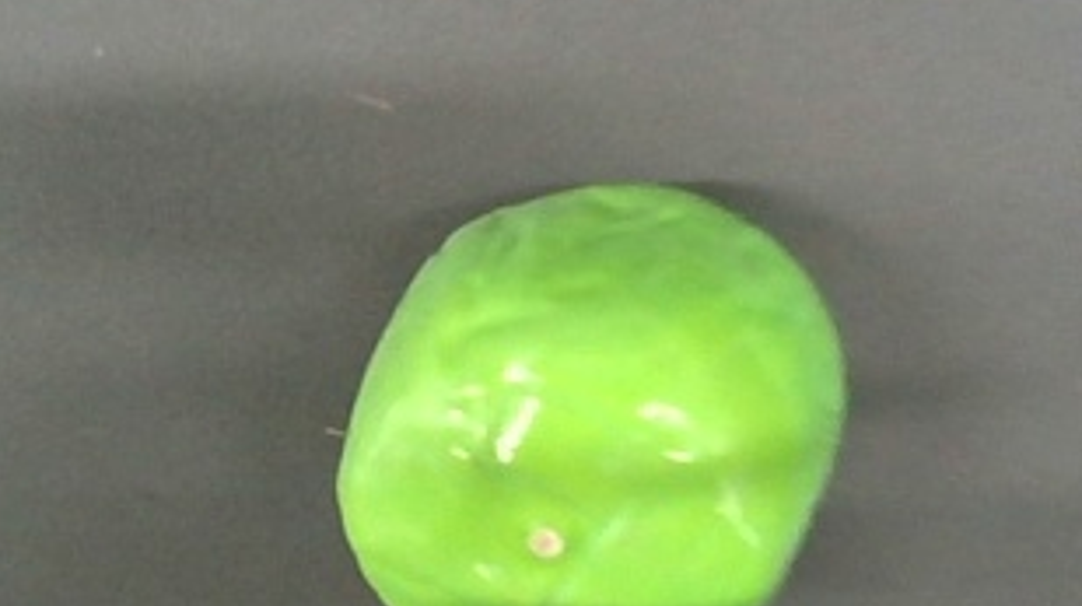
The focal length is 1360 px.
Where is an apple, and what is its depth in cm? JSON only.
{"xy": [597, 439], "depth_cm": 16.9}
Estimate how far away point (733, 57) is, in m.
0.224
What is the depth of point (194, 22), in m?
0.228
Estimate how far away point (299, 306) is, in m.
0.241
